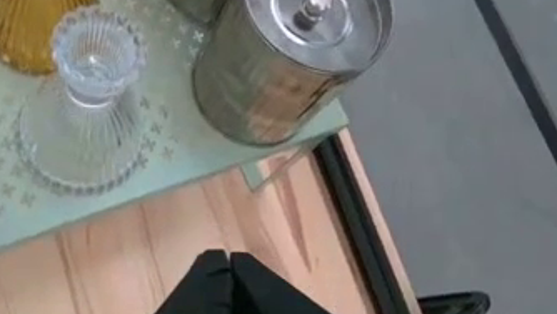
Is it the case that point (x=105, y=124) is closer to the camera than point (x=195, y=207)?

yes

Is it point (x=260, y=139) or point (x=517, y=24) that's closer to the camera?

point (x=260, y=139)

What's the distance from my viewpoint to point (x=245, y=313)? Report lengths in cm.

8.4 cm

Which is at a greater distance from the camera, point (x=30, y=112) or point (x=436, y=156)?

point (x=436, y=156)

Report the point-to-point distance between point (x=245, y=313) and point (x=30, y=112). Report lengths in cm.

20.5 cm

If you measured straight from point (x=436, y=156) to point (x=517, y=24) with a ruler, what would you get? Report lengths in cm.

68.7 cm

